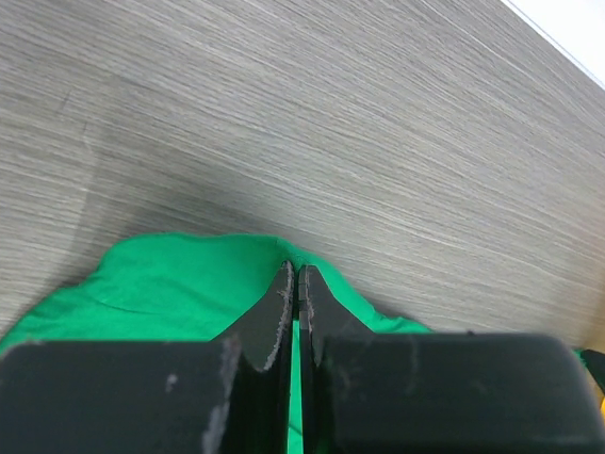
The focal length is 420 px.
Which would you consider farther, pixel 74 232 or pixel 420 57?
pixel 420 57

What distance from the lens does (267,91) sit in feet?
0.897

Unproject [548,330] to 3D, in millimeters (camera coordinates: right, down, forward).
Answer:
(273, 115, 458)

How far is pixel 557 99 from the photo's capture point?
0.398 m

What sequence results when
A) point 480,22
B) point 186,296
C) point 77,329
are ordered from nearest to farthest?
point 77,329, point 186,296, point 480,22

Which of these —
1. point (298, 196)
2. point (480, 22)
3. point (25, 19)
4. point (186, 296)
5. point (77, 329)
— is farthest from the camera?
point (480, 22)

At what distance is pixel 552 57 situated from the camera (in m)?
0.384

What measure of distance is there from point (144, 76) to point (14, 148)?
79mm

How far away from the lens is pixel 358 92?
30.3 centimetres

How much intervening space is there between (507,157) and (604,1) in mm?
140

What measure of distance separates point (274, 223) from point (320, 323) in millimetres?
205

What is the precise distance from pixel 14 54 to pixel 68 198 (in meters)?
0.077

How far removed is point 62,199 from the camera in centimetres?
23.4

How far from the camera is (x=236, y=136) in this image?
270 millimetres

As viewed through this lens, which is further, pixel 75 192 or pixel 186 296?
pixel 186 296

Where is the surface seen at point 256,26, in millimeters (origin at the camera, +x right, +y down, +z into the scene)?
(-29, -128, 263)

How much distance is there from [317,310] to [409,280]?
10.80 inches

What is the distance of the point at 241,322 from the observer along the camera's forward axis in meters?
0.091

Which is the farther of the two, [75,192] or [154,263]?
[154,263]

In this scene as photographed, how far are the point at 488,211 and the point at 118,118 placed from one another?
317 millimetres

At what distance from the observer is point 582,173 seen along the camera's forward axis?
435 millimetres

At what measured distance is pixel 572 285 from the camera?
1.521 ft

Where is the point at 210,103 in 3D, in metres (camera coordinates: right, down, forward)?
(-0.057, -0.077, 0.259)
